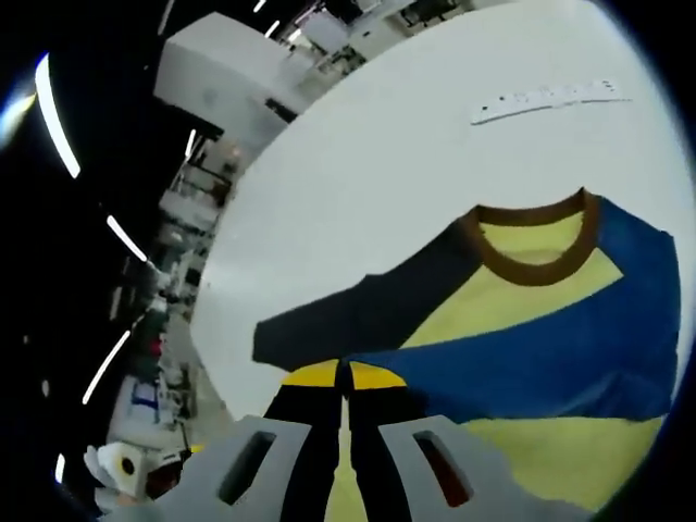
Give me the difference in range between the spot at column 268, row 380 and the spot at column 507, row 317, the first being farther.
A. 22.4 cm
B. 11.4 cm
A. 22.4 cm
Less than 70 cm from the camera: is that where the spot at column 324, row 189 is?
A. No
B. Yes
B. Yes
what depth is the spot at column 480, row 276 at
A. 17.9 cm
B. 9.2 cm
A. 17.9 cm
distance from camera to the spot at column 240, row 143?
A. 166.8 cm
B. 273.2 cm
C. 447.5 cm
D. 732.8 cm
B. 273.2 cm
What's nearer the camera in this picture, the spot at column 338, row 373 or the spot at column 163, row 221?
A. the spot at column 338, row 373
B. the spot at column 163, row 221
A. the spot at column 338, row 373
